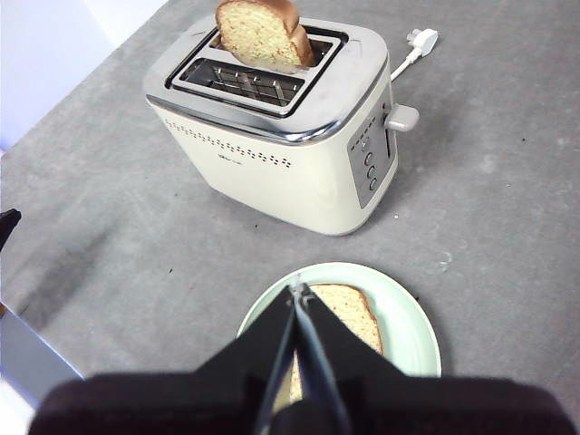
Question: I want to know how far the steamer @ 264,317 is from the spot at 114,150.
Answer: I can't find the steamer in this picture.

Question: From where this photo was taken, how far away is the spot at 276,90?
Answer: 416 mm

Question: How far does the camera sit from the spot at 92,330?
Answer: 510 mm

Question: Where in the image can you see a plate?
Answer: 407,317

